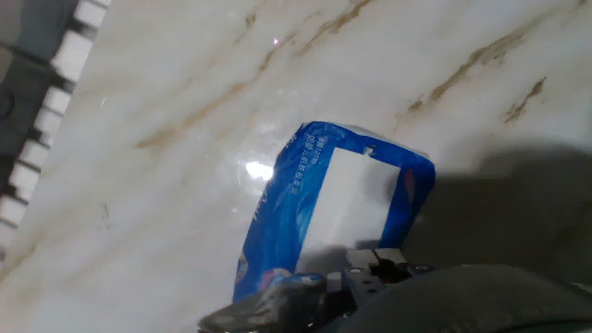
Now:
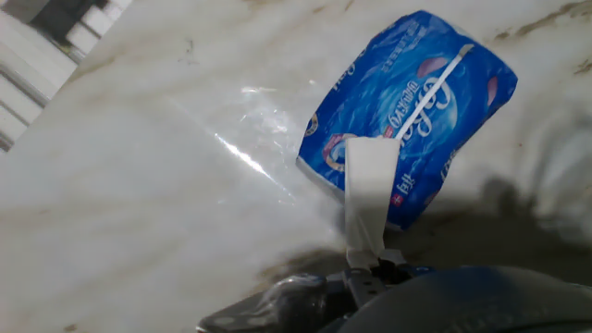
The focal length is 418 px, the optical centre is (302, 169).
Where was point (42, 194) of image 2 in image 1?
out of view
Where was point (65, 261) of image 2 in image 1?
out of view
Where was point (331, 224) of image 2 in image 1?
out of view
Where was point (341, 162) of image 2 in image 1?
hidden
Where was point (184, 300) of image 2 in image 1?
out of view
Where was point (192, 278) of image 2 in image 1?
out of view
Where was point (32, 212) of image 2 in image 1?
out of view
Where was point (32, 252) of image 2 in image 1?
out of view
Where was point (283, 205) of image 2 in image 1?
out of view
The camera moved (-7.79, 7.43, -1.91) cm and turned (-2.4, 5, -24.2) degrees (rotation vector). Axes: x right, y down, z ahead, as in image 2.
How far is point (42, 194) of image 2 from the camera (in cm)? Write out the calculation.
Same point in image 1: out of view, so can't triangulate
Estimated depth ≈ 33.0 cm
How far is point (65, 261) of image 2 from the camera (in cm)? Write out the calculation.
Same point in image 1: out of view, so can't triangulate
Estimated depth ≈ 32.9 cm
